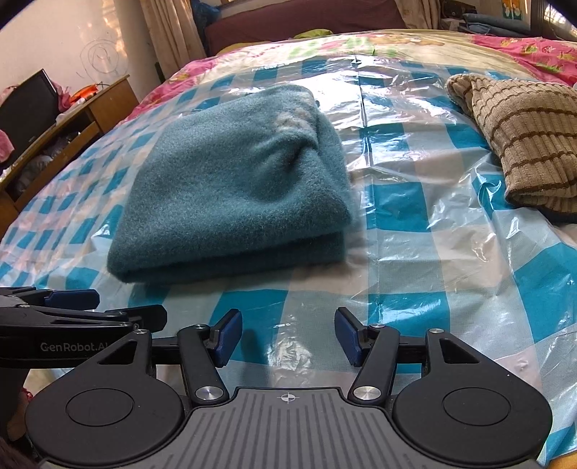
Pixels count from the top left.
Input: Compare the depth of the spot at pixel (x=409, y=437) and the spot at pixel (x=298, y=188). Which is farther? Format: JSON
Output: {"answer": "spot at pixel (x=298, y=188)"}
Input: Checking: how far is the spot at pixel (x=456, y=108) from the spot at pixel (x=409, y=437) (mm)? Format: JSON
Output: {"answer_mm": 407}
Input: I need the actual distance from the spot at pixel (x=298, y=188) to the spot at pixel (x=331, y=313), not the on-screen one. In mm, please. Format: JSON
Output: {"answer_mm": 84}
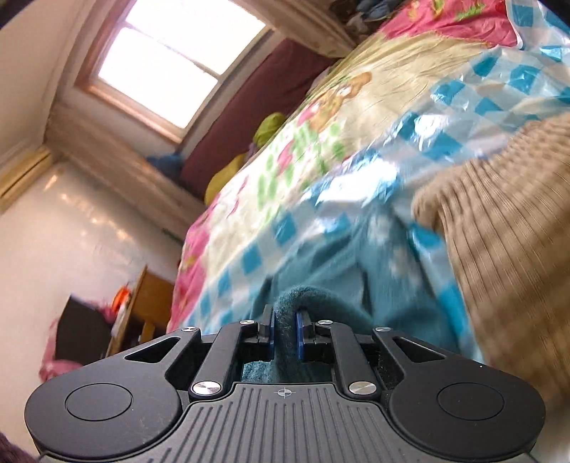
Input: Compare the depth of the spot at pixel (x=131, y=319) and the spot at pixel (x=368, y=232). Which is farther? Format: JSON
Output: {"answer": "spot at pixel (x=131, y=319)"}
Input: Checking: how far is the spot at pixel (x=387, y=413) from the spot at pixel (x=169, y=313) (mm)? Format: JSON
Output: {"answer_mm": 1688}
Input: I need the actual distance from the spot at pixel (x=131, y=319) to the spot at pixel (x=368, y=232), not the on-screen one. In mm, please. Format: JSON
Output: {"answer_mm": 1528}
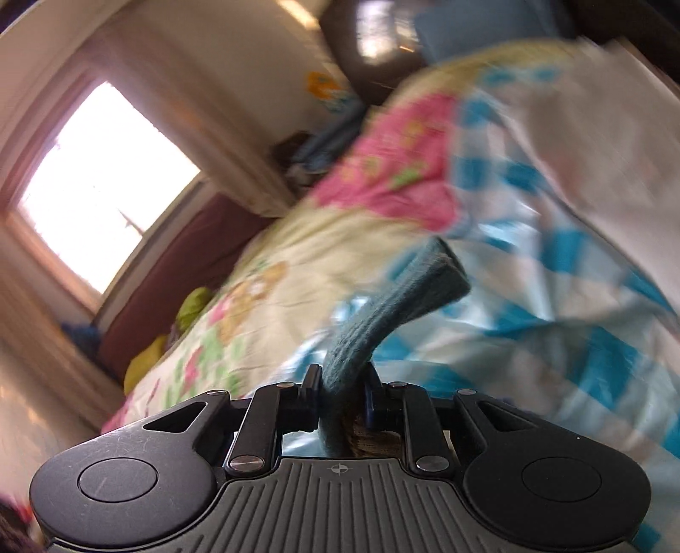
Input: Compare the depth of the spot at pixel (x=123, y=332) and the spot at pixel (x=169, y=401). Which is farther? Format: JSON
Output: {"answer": "spot at pixel (x=123, y=332)"}
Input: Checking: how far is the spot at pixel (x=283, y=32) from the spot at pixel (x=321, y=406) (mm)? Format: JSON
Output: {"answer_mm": 1836}
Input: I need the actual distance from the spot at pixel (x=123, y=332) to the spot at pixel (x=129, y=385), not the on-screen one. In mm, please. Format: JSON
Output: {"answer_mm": 441}
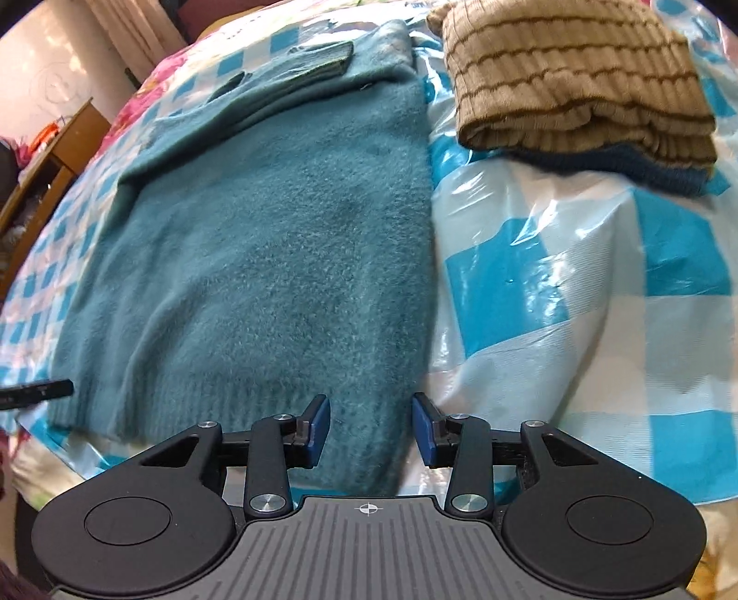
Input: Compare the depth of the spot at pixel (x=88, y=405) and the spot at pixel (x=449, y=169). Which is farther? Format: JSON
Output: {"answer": "spot at pixel (x=88, y=405)"}
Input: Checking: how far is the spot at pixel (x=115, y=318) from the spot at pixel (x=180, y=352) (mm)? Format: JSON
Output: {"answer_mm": 122}
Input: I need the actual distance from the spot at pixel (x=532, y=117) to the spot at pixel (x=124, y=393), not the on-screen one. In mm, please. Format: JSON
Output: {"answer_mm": 315}
